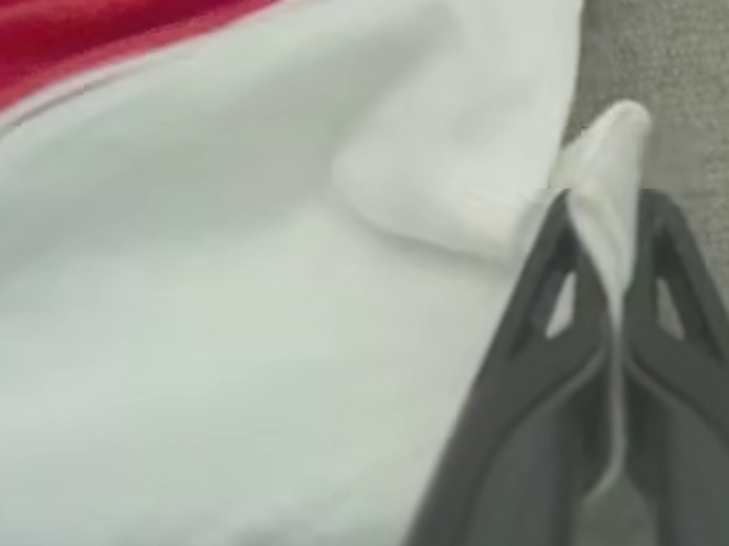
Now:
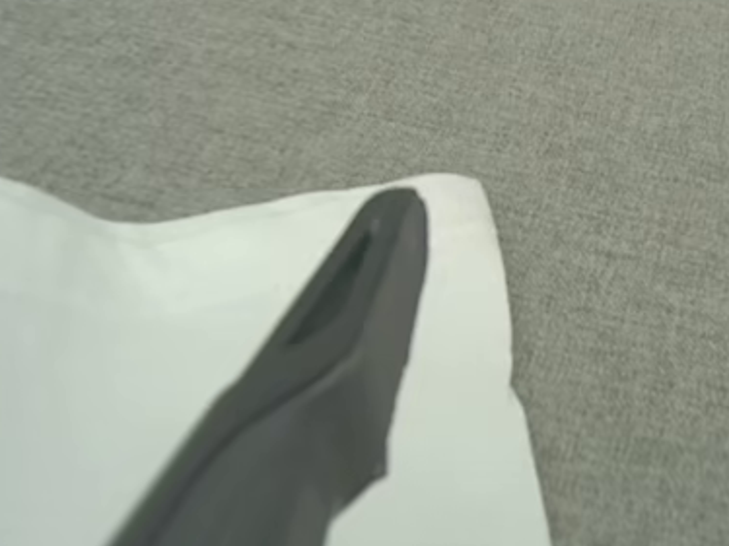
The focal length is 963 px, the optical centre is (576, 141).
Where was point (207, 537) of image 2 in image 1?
on the gripper
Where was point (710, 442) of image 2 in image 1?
out of view
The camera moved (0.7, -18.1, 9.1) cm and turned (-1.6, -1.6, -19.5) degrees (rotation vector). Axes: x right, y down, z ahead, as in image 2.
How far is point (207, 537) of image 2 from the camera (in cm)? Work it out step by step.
In image 1: it moves with the camera, so can't triangulate
Depth ≈ 6.7 cm
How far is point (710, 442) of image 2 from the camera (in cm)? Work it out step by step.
In image 1: out of view, so can't triangulate
Depth ≈ 16.0 cm
